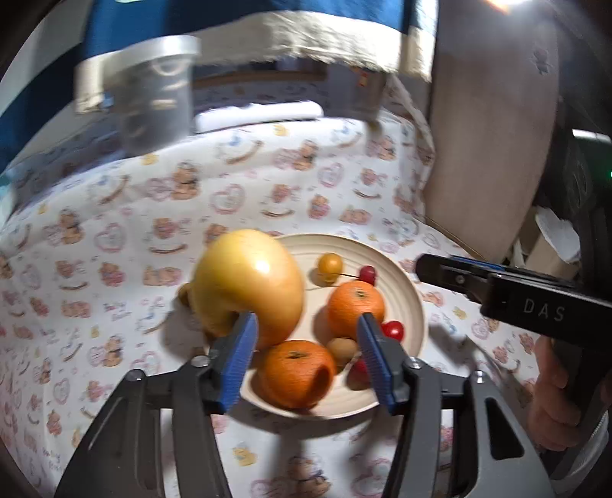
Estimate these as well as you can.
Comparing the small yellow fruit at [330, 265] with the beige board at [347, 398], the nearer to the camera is the beige board.
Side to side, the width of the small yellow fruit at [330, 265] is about 28 mm.
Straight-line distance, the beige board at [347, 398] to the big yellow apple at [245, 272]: 118 mm.
